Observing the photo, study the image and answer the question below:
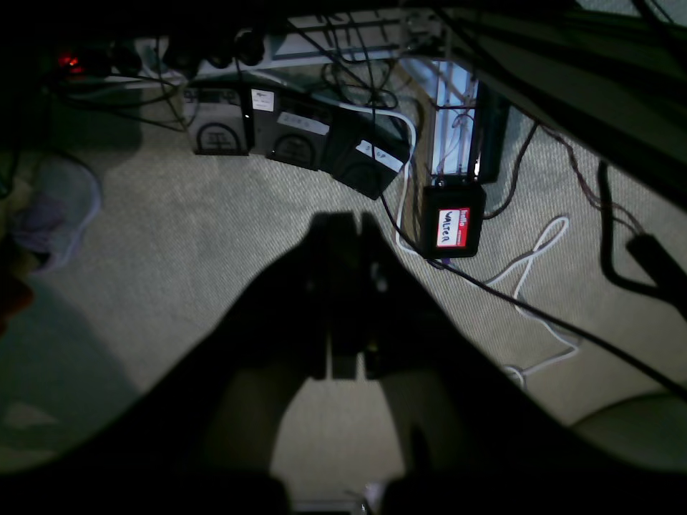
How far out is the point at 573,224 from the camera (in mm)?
704

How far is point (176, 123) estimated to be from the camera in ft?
1.823

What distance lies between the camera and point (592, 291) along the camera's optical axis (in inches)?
30.94

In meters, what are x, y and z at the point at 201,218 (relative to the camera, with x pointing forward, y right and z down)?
(0.638, -0.234, -0.064)

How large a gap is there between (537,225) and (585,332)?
310 mm

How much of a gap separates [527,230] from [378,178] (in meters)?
0.327

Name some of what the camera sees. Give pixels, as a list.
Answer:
- red label [452, 228]

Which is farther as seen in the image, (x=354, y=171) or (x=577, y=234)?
(x=577, y=234)

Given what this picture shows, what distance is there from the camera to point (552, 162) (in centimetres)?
64.2

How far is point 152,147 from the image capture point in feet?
1.882

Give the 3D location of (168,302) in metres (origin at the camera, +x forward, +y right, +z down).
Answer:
(0.732, -0.331, 0.086)

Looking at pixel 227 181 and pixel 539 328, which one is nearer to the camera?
pixel 227 181

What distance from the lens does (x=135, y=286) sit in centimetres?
71.0

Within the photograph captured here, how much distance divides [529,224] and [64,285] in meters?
0.856

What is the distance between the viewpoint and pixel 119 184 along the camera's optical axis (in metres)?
0.603

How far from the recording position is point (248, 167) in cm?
59.2

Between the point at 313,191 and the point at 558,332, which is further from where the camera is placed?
the point at 558,332

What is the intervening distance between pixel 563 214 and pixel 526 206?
0.238 ft
